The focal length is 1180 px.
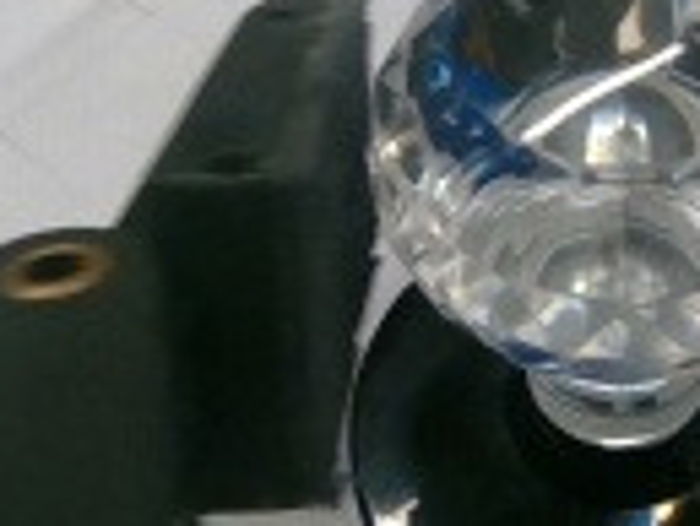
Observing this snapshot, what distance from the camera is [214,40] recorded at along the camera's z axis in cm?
18.6

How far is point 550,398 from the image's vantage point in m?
0.10

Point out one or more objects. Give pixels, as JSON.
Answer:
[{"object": "clear faceted knob", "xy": [626, 143]}]

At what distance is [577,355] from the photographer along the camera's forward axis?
8.3cm

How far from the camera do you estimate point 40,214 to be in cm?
17.3

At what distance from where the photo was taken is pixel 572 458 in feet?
0.32

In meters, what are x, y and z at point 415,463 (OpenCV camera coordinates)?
(0.006, 0.017, 0.106)

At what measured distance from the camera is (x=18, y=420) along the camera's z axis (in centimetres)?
6.8

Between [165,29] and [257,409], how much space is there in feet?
0.38

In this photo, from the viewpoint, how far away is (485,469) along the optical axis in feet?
0.34

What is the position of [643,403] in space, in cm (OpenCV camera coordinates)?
(2.3, 1.1, 9.2)

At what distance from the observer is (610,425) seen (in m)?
0.09
